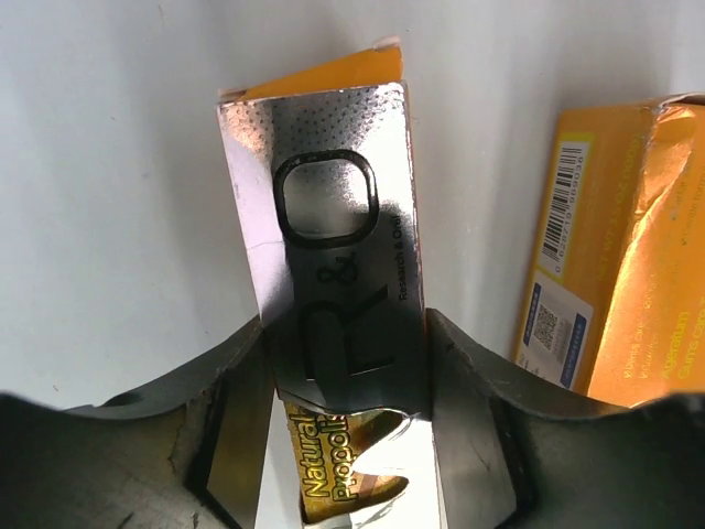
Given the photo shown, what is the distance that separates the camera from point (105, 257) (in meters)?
0.152

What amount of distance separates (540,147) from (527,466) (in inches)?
4.79

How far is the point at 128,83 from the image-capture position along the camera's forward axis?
135 millimetres

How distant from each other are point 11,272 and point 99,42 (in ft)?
0.281

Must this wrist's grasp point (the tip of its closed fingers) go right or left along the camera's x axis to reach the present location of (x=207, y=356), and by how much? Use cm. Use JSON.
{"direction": "left", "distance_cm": 3.3}

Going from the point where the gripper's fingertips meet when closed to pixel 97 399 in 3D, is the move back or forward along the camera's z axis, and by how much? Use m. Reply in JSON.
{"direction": "forward", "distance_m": 0.019}

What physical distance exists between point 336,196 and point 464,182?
0.062 m

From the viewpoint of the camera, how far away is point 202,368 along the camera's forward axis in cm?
9.4

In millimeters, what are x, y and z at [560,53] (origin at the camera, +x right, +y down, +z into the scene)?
(68, -71, 141)

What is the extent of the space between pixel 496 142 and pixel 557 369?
0.079 meters

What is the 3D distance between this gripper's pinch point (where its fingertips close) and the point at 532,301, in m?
0.068

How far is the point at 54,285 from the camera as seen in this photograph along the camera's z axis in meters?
0.154

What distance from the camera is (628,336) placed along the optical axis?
12.1cm

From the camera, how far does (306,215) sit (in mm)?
111

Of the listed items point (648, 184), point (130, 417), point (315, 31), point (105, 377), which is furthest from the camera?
point (105, 377)

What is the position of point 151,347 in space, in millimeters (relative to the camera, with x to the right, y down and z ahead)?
(-78, 30, 163)

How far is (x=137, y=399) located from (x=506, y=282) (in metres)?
0.132

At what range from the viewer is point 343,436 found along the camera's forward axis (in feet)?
0.431

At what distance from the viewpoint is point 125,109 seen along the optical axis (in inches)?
5.42

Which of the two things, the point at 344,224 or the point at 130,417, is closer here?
the point at 130,417

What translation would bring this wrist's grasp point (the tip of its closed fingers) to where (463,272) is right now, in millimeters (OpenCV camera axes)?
(42, -16, 13)

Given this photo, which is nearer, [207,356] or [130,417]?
[130,417]

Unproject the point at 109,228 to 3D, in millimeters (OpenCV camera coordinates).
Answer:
(-86, -14, 149)

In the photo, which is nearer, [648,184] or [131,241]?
[648,184]

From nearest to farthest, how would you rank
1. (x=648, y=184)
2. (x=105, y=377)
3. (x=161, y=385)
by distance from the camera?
(x=161, y=385) < (x=648, y=184) < (x=105, y=377)

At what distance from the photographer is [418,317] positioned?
0.396 feet

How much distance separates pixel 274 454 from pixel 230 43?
0.158 meters
